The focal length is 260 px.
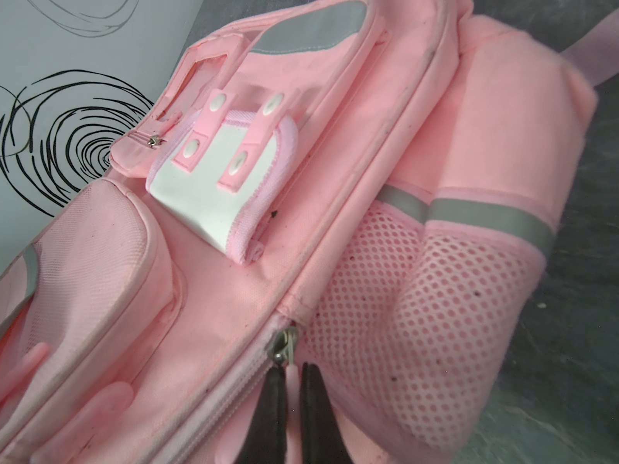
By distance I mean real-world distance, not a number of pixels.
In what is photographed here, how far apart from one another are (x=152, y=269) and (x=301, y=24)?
0.558ft

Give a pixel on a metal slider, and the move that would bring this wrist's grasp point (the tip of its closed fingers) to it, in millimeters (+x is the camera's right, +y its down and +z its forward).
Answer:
(285, 347), offset (-1, -13, -6)

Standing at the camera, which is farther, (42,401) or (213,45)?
(213,45)

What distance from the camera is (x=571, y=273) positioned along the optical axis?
128 millimetres

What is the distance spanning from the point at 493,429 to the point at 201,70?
12.92 inches

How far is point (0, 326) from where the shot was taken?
0.14 m

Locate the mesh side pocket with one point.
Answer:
(430, 300)

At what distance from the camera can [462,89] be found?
4.88 inches

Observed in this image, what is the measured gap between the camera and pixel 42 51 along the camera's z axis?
0.42 meters

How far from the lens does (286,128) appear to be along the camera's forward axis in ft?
0.37

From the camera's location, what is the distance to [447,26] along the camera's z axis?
12.5 centimetres

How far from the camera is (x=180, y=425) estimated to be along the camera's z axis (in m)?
0.09

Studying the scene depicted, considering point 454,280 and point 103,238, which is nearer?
point 454,280

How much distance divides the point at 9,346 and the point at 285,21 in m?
0.26

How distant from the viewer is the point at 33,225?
1.676 feet

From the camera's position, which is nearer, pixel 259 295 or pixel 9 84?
pixel 259 295

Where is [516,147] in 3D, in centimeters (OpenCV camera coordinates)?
(7.4, -2.8, 9.8)

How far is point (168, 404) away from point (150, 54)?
0.65 meters

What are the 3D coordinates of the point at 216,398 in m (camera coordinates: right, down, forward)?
(-0.033, 0.056, 0.091)
